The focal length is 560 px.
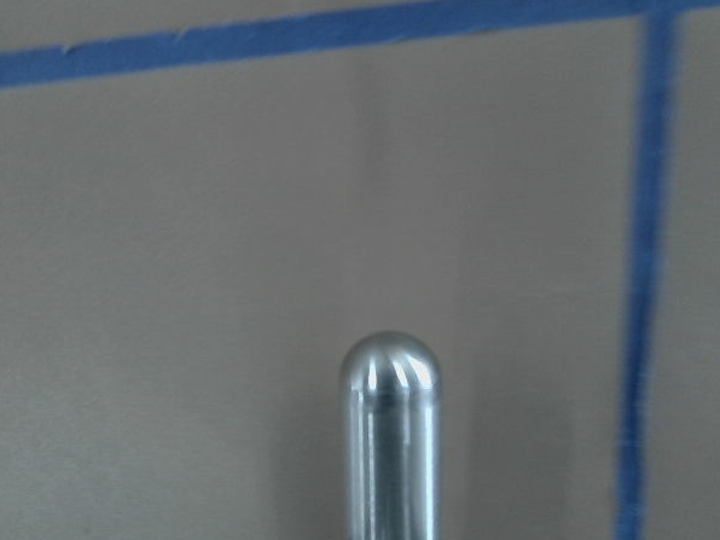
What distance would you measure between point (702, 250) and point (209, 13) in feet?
0.528

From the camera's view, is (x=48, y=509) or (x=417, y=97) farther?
(x=48, y=509)

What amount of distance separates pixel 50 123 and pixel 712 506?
250 millimetres

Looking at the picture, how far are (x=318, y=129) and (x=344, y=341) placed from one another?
0.067 meters

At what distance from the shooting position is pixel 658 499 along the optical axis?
192 millimetres

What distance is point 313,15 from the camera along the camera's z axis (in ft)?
0.519

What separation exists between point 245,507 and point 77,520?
6.3cm

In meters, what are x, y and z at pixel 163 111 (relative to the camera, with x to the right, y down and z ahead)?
(-0.058, -0.047, 0.166)

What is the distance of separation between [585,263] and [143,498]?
0.563 ft

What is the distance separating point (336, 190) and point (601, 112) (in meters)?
0.079

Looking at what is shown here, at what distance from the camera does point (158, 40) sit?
0.529 feet

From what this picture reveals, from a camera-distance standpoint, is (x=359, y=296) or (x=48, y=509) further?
(x=48, y=509)

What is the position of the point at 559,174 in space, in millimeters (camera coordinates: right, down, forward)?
(59, -28, 167)

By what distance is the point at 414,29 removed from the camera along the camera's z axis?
0.520 feet

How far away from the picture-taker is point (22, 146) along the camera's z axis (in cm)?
17.0

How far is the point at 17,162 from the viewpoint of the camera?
0.172 m

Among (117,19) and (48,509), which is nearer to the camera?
(117,19)

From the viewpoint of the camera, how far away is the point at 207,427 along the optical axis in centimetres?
19.2

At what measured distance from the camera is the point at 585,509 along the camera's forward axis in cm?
19.4

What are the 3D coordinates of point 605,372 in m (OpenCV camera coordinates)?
(0.079, 0.033, 0.182)

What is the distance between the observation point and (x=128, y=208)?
6.85 inches
